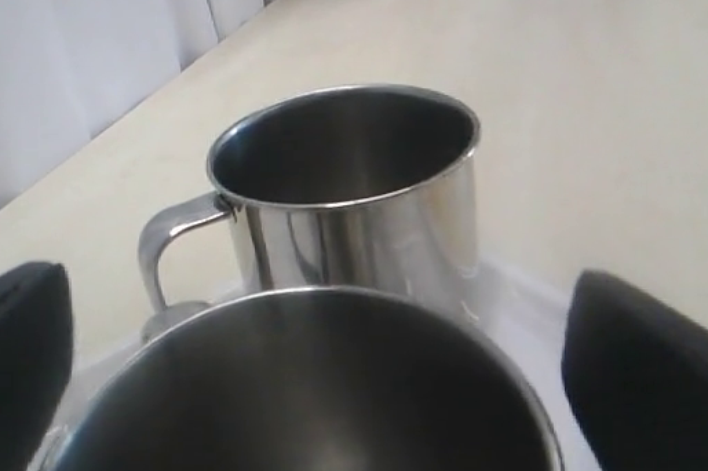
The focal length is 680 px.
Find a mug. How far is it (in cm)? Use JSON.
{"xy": [343, 186], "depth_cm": 24.9}
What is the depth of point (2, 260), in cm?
33.1
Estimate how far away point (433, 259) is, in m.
0.20
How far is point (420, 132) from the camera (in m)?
0.23
